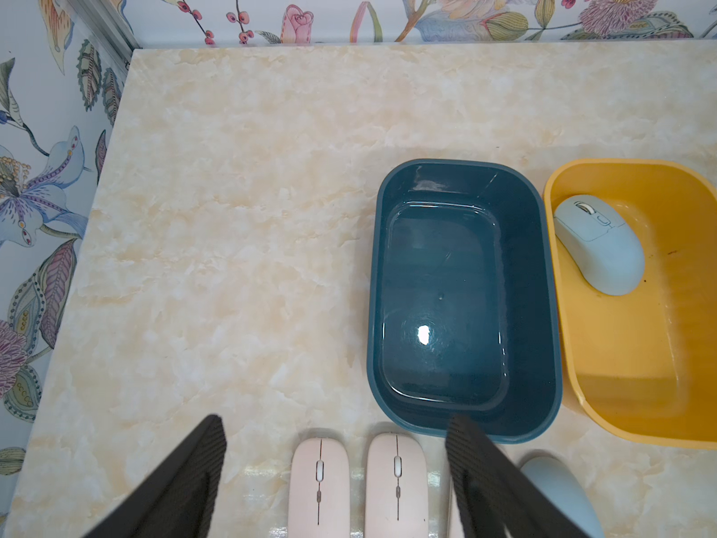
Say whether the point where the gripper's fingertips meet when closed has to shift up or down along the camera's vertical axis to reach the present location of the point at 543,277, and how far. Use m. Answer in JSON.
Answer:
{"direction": "up", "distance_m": 0.042}

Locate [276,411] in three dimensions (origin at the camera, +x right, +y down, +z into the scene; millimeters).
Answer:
(-87, 139, 312)

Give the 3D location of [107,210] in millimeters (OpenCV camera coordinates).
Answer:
(-323, -71, 364)

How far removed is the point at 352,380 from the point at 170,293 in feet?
0.76

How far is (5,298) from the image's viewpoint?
1.011ft

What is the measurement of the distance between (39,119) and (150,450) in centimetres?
39.1

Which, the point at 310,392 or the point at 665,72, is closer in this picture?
the point at 310,392

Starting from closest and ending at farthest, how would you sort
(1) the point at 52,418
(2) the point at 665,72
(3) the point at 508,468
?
1. (3) the point at 508,468
2. (1) the point at 52,418
3. (2) the point at 665,72

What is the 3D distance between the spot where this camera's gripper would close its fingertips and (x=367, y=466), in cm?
22.7

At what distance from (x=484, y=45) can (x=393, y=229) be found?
1.017ft

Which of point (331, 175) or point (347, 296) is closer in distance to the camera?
point (347, 296)

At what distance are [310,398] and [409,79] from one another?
1.361 feet

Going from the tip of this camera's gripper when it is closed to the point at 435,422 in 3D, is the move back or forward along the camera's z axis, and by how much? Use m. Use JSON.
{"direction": "forward", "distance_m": 0.179}

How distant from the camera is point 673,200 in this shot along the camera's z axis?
1.082 feet

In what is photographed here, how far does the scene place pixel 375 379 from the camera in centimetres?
26.3

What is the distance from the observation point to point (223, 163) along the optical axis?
386mm

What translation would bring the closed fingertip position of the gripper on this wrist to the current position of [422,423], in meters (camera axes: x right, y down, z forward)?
(0.060, 0.074, 0.167)

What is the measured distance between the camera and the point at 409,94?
42.2 centimetres

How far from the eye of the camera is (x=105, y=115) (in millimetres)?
434

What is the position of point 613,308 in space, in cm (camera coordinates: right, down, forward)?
(27.5, 3.9, 34.8)

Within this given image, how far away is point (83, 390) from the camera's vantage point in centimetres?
30.9

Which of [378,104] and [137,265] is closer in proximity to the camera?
[137,265]

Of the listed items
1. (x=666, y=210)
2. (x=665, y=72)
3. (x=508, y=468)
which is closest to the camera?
(x=508, y=468)

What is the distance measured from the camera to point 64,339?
0.32 metres

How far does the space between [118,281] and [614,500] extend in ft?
1.84

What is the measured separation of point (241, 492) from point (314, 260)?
0.761 ft

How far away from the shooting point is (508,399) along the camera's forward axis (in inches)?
12.28
